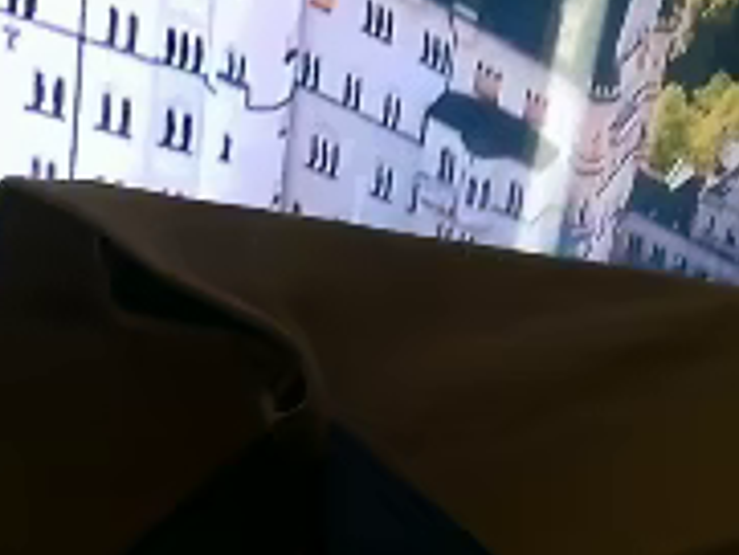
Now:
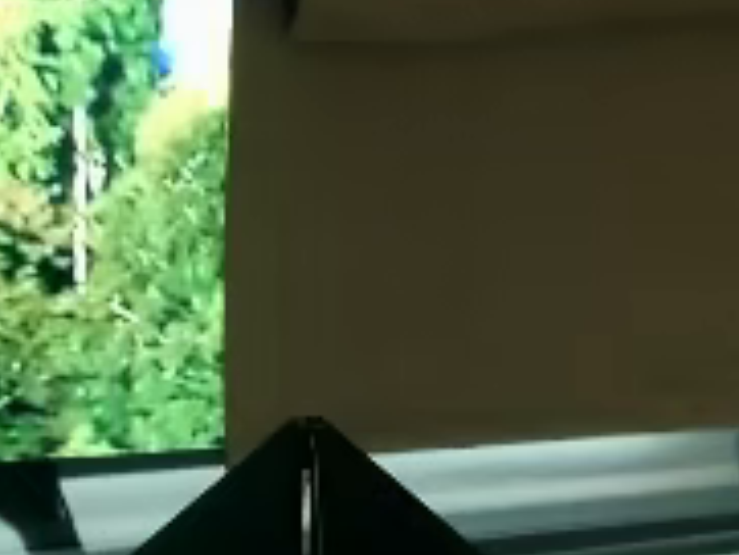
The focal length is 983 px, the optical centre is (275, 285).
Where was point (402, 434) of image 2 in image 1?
out of view
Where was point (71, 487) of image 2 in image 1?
out of view
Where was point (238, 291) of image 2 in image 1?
out of view
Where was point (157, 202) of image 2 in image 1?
out of view
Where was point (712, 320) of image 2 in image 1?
out of view
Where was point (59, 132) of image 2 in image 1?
out of view
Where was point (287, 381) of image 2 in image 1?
out of view
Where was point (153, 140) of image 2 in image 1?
out of view
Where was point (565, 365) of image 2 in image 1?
out of view
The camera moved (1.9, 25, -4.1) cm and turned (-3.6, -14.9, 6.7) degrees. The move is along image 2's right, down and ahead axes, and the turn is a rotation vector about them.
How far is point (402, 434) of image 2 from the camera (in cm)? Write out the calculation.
Same point in image 1: out of view, so can't triangulate
Estimated depth: about 35.4 cm
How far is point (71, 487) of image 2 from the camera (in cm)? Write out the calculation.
Same point in image 1: out of view, so can't triangulate
Estimated depth: about 32.8 cm
